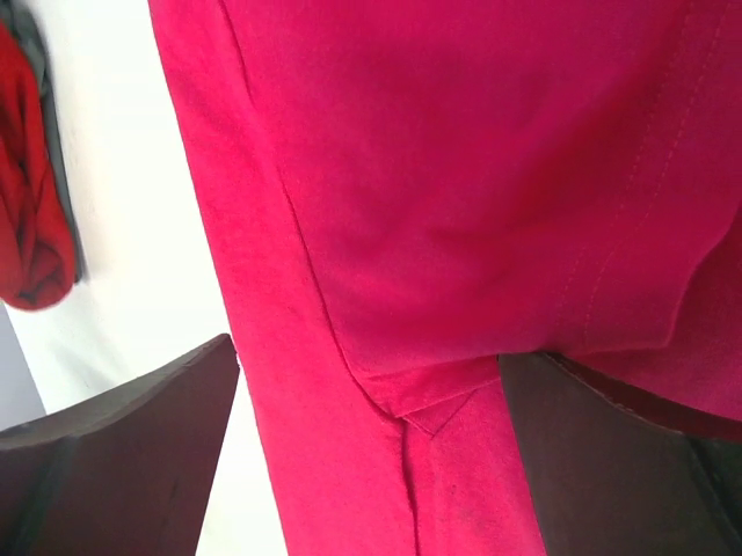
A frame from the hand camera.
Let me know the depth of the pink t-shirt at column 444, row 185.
11.7 cm
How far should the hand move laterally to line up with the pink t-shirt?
Right: 2.1 cm
